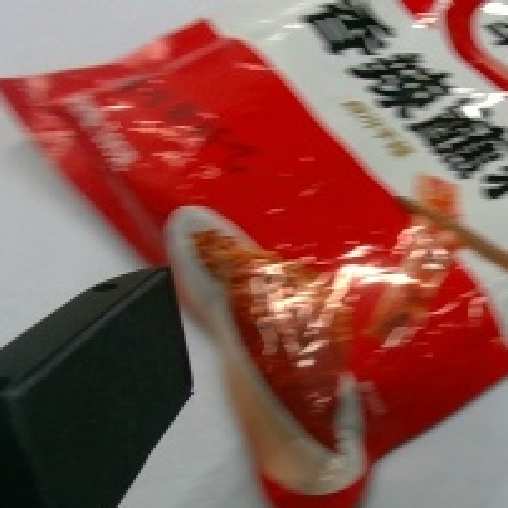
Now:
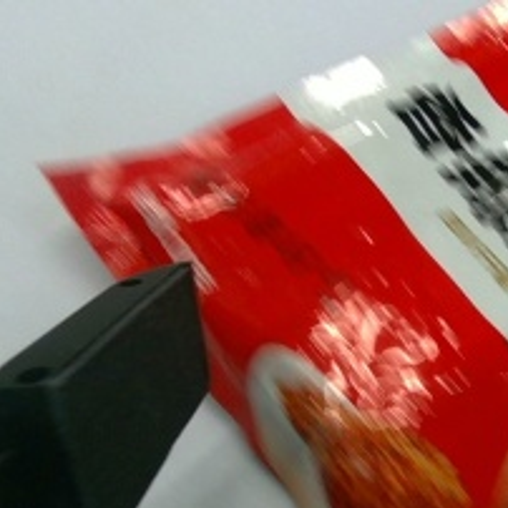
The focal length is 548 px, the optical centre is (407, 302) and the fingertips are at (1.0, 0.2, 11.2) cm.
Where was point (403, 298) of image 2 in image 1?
[306, 165]
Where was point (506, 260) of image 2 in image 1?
[403, 136]
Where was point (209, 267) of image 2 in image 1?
[134, 151]
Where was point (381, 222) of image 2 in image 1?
[290, 108]
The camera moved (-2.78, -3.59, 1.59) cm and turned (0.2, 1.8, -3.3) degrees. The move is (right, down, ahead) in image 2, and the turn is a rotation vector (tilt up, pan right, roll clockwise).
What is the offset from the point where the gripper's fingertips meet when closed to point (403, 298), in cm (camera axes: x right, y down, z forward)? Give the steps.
Same point in image 1: (306, 165)
Lens distortion: small
Without the rotation = (306, 165) rotated by (-0.2, -1.8, 3.3) degrees = (296, 160)
Disparity in y = 160 - 298 = -138 px
Pixels from centre = 160 - 302 = -142 px
Depth = (focal length * move down - pixels from centre * move ahead) / disparity = (548 * (-3.59) - (-142) * 1.59) / (-138) = (-1967.32 - (-225.78)) / (-138) = -1741.54 / (-138) = 12.6 cm
Right of the camera = (x - centre x) * depth / focal length = (403 - 407) * 12.6 / 548 = -0.1 cm
Down from the camera = (y - centre y) * depth / focal length = (298 - 302) * 12.6 / 548 = -0.1 cm
Offset = (right, down, depth) - fingertips = (-0.1, -0.1, 12.6) - (1.0, 0.2, 11.2) = (-1.1, -0.3, 1.4) cm
Would closing now pinch that exact spot? maybe
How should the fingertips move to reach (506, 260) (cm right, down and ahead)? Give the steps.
Same point in image 1: (403, 136)
Lens distortion: small
Without the rotation = (403, 136) rotated by (-0.2, -1.8, 3.3) degrees = (395, 138)
Disparity in y = 138 - 260 = -122 px
Pixels from centre = 138 - 302 = -164 px
Depth = (focal length * move down - pixels from centre * move ahead) / disparity = (548 * (-3.59) - (-164) * 1.59) / (-122) = (-1967.32 - (-260.76)) / (-122) = -1706.56 / (-122) = 14.0 cm
Right of the camera = (x - centre x) * depth / focal length = (506 - 407) * 14.0 / 548 = 2.5 cm
Down from the camera = (y - centre y) * depth / focal length = (260 - 302) * 14.0 / 548 = -1.1 cm
Offset = (right, down, depth) - fingertips = (2.5, -1.1, 14.0) - (1.0, 0.2, 11.2) = (1.5, -1.3, 2.8) cm
Would closing now pinch that exact spot? no
